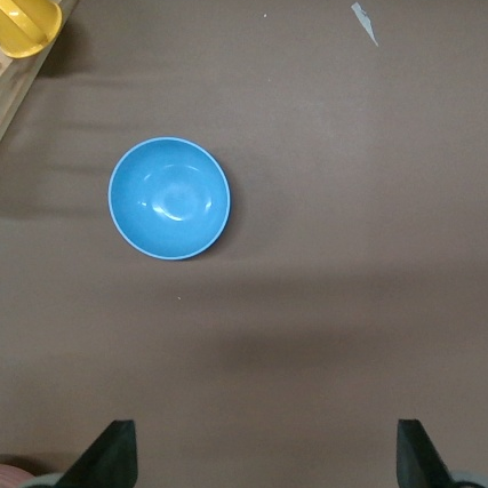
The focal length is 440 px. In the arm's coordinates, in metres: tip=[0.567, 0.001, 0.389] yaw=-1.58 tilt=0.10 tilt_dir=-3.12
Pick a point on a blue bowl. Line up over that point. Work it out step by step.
Blue bowl: at (169, 199)
Going straight down, the gripper lands at: (287, 253)
Error right in the image ≈ -0.140 m
Error up in the image ≈ 0.070 m
Image right, in the arm's axes = (cos(yaw), sin(yaw)) = (cos(-1.58), sin(-1.58)) = (-0.009, -1.000)
Image up, in the arm's axes = (-sin(yaw), cos(yaw)) = (1.000, -0.009)
Move = error right · image right + error up · image up = -0.140 · (-0.009, -1.000) + 0.070 · (1.000, -0.009) = (0.071, 0.139) m
New position = tip + move = (0.567, 0.001) + (0.071, 0.139) = (0.638, 0.140) m
Distance to move = √(0.071² + 0.139²) = 0.156 m
Lined up before moving (within 0.02 m)? 0.156 ≥ 0.02, so no
